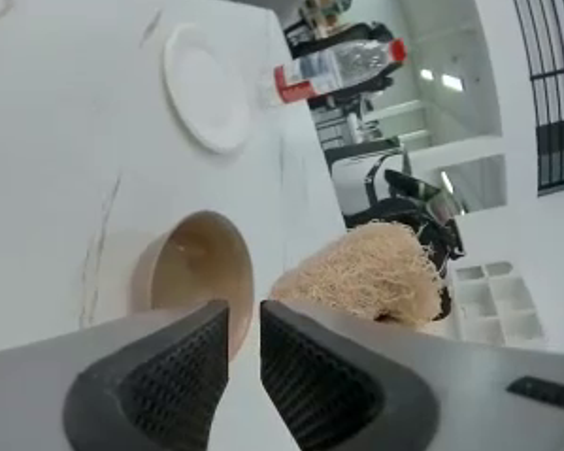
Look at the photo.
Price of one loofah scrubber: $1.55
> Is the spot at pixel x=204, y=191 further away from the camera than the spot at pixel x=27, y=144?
Yep
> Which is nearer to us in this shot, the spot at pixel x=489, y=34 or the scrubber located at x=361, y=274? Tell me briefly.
Should be the scrubber located at x=361, y=274.
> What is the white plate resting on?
A white tabletop with grey veins
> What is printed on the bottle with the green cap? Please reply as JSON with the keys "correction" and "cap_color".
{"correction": "The bottle's cap is not green, and its print is too blurry to read.", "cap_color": "red"}
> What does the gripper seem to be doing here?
It seems to be reaching toward the beige cup or the fibrous scrubber on the table, perhaps to pick one up.
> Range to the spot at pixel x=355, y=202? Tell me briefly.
About 114.9in from the camera.
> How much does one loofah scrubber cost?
$1.55
